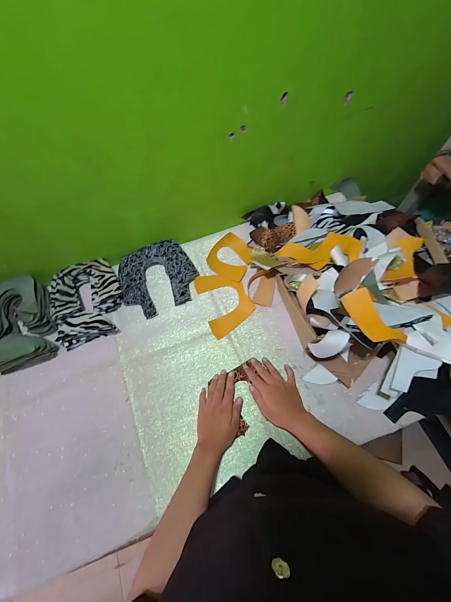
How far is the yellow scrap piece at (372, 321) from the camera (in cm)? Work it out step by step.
Edge pixels: (357, 289), (402, 343)
Physical size: about 13.1 cm
Size in the image = sqrt((402 - 357)^2 + (343 - 289)^2) = 70 px
Focal length: about 260 px
Distance = focal length * physical size / size in the image = 260 * 13.1 / 70 = 48.7 cm
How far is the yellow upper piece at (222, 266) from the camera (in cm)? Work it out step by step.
Edge pixels: (238, 237), (219, 275)
Physical size: about 11.5 cm
Size in the image = sqrt((238 - 219)^2 + (275 - 237)^2) = 42 px
Distance = focal length * physical size / size in the image = 260 * 11.5 / 42 = 71.2 cm
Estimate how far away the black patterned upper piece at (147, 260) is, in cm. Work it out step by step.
Edge pixels: (123, 302), (196, 269)
Physical size: about 20.8 cm
Size in the image = sqrt((196 - 123)^2 + (302 - 269)^2) = 80 px
Distance = focal length * physical size / size in the image = 260 * 20.8 / 80 = 67.6 cm
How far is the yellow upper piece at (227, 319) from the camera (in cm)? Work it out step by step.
Edge pixels: (200, 276), (223, 337)
Physical size: about 16.4 cm
Size in the image = sqrt((223 - 200)^2 + (337 - 276)^2) = 65 px
Distance = focal length * physical size / size in the image = 260 * 16.4 / 65 = 65.6 cm
